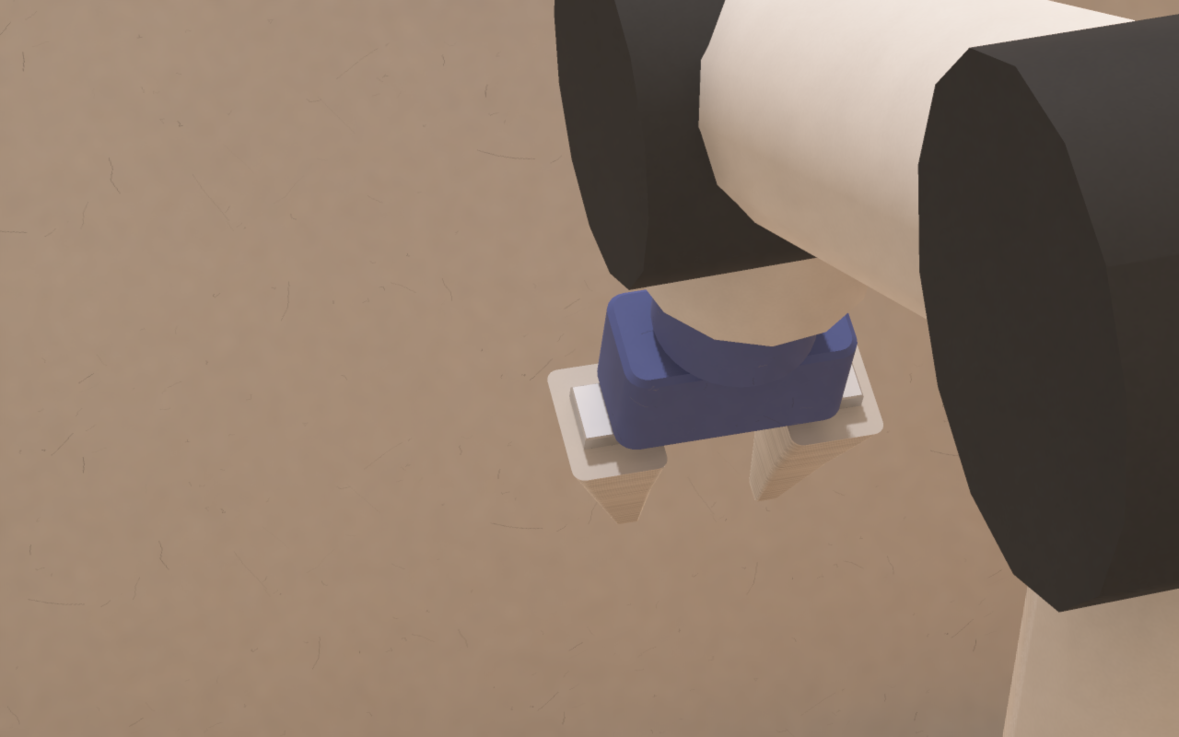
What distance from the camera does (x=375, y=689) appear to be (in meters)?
1.23

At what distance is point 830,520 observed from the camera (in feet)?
4.05

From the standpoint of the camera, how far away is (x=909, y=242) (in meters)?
0.60

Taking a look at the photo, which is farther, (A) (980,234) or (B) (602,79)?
(B) (602,79)

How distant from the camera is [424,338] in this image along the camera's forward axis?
1.12 m

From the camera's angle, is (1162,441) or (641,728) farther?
(641,728)

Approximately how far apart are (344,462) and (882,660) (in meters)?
0.27

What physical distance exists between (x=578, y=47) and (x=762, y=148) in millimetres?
117

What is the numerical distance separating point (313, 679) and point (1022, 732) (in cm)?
67.5

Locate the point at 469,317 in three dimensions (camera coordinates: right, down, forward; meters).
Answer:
(-0.043, -0.019, 1.124)

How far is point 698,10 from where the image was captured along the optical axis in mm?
748

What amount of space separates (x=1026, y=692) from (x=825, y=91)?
14.6cm

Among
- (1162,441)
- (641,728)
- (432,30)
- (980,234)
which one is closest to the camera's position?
(1162,441)

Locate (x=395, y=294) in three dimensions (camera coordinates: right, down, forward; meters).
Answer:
(-0.069, -0.026, 1.109)

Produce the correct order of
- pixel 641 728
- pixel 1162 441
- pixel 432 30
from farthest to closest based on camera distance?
pixel 641 728 → pixel 432 30 → pixel 1162 441

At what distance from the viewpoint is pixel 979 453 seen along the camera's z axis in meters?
0.53

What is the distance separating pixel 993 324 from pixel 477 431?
2.172 feet

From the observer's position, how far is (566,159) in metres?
1.09

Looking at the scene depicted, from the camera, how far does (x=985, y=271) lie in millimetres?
507

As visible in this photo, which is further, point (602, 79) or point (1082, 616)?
point (602, 79)

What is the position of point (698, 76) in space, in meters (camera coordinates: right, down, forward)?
(0.026, -0.070, 0.744)

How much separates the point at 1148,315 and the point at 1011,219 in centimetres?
4.1

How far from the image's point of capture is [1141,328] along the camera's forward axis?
455mm
